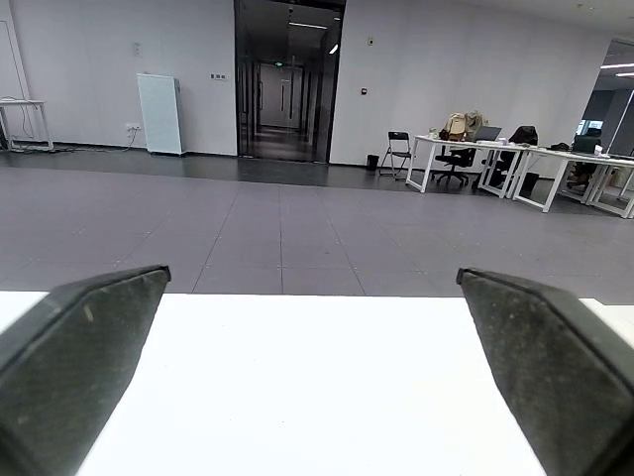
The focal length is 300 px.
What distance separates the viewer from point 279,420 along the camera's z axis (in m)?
0.308

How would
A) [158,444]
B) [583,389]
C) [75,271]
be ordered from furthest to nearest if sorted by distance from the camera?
[75,271], [158,444], [583,389]

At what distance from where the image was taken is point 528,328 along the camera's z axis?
0.070m

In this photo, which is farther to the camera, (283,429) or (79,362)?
(283,429)

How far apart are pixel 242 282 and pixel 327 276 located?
16.80 inches

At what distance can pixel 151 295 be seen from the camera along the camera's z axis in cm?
9.1

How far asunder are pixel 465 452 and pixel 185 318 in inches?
14.53

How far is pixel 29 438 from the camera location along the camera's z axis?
57 millimetres

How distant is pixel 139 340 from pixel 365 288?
142.0 cm

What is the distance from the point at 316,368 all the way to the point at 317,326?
73 millimetres

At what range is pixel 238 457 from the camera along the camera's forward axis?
272 mm

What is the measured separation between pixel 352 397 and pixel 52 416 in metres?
0.320

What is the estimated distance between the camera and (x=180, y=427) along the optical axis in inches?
11.61

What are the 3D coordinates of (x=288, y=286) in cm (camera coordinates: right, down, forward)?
(-12.7, 14.8, 143.6)

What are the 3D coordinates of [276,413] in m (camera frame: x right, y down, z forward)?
(-0.040, 0.165, 0.315)

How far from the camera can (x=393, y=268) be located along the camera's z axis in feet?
5.531

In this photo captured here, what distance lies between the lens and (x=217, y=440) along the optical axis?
0.935ft

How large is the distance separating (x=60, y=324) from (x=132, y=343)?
0.023m

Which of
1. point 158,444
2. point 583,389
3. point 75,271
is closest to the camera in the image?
point 583,389

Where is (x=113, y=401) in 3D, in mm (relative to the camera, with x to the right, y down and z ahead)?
(-52, 37, 77)

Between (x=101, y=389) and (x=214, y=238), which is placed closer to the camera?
(x=101, y=389)

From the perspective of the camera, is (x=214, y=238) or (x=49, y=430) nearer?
(x=49, y=430)

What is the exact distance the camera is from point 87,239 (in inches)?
68.07
